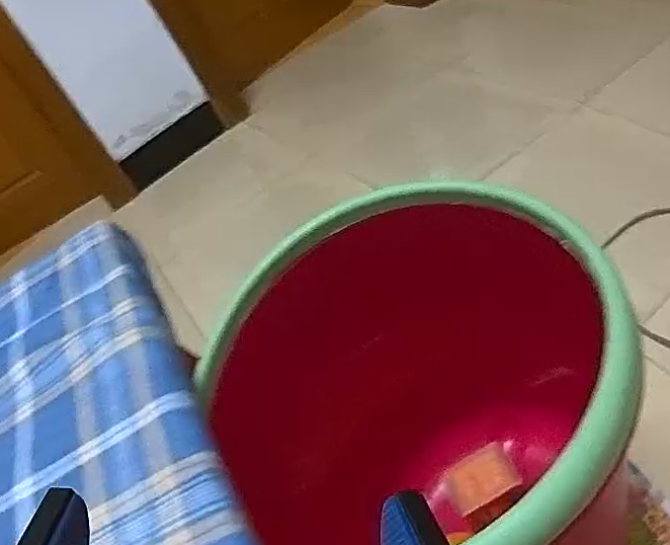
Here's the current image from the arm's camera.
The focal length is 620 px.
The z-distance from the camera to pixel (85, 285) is 0.43 m.
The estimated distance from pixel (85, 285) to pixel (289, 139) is 1.39 m.
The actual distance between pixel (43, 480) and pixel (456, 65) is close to 1.67 m.
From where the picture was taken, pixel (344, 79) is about 1.92 m away.
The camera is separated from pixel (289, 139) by 1.76 m.
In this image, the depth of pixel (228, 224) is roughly 1.56 m.
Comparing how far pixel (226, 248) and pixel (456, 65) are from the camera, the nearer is pixel (226, 248).
